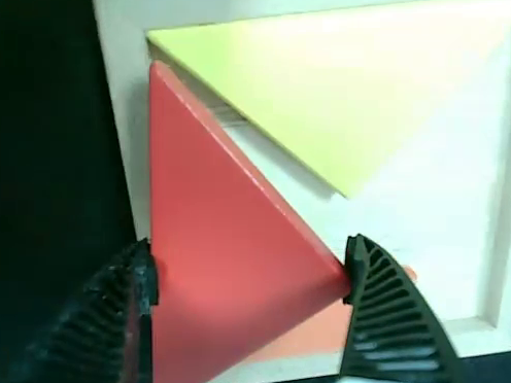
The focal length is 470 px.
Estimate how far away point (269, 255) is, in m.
0.122
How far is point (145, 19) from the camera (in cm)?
11.2
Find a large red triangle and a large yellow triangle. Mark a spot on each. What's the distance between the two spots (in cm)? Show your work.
Large red triangle: at (220, 260), depth: about 12.4 cm
Large yellow triangle: at (346, 97), depth: about 12.4 cm
Difference in the image plane: about 5.5 cm
Depth difference = 12.4 - 12.4 = 0.0 cm
Distance = sqrt(difference in the image plane^2 + depth difference^2) = sqrt(5.5^2 + 0.0^2) = 5.5 cm
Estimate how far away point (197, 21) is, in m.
0.114
